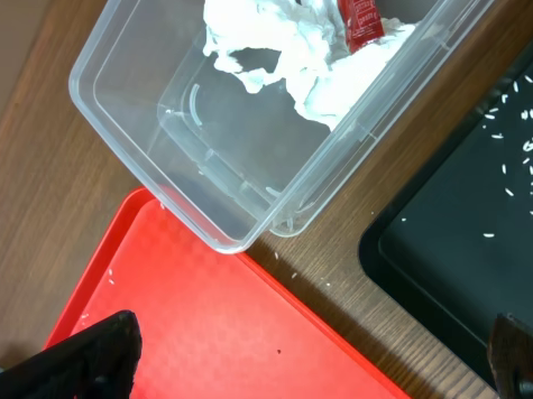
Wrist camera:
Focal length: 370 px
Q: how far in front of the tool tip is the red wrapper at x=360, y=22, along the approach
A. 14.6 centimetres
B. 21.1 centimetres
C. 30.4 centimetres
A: B. 21.1 centimetres
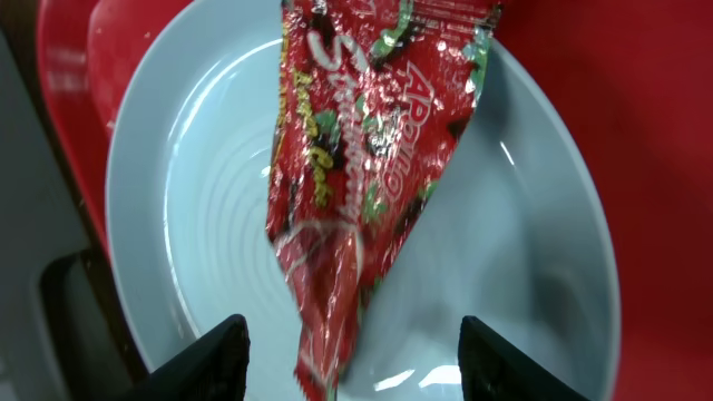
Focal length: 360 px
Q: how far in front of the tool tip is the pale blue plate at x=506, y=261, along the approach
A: 1.6 centimetres
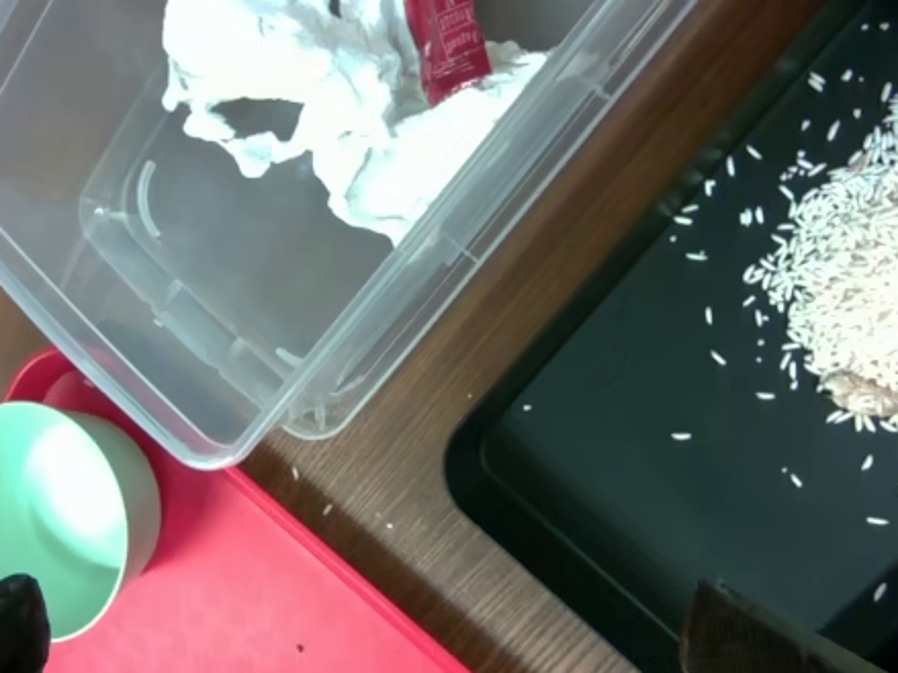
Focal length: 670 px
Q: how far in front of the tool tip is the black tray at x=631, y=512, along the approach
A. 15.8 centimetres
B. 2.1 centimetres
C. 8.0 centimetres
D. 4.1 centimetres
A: A. 15.8 centimetres
